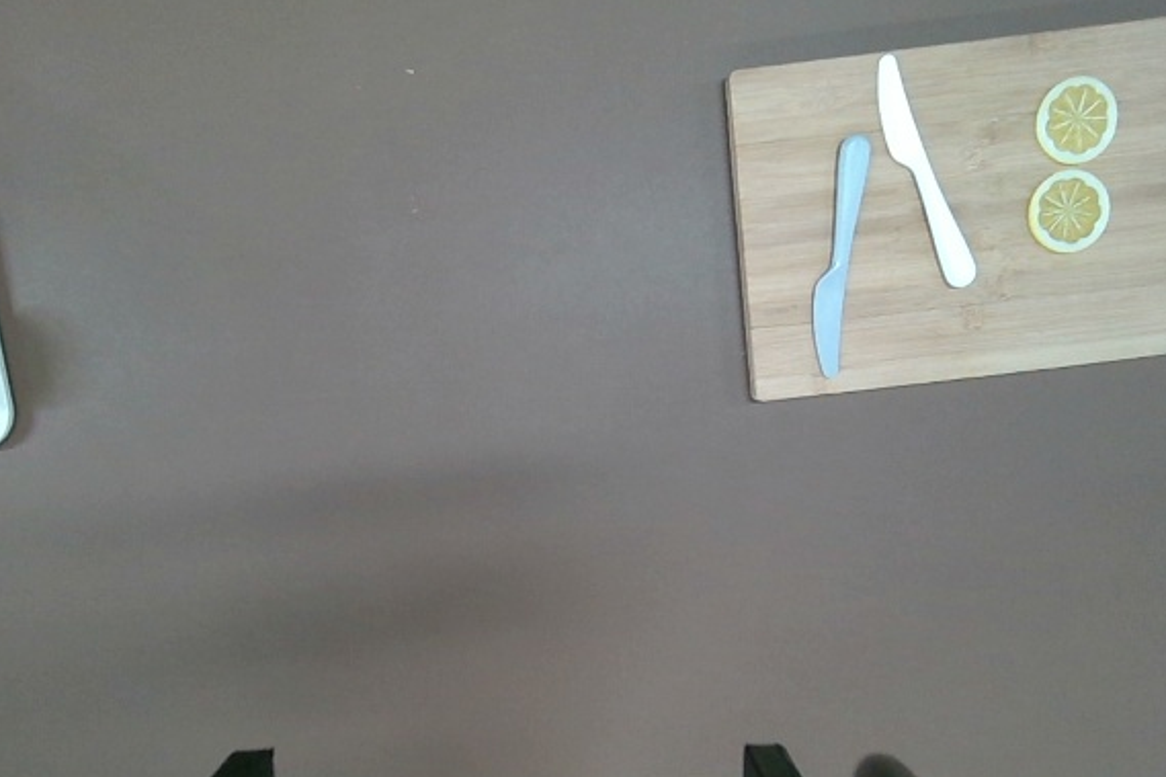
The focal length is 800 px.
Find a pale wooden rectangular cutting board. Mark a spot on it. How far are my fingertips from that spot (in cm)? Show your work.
Where the fingertips would meet: pixel (509, 759), depth: about 16.4 cm
Pale wooden rectangular cutting board: pixel (1037, 308), depth: about 59.3 cm
Forward = object depth - fingertip depth = 59.3 - 16.4 = 42.9 cm
Right of the fingertips: about 37.0 cm
Down from the fingertips: about -18.2 cm
Total distance = sqrt(forward^2 + right^2 + down^2) = sqrt(42.9^2 + 37.0^2 + (-18.2)^2) = 59.5 cm
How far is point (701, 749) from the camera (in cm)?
65.5
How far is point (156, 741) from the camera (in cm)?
65.2
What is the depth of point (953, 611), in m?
0.638
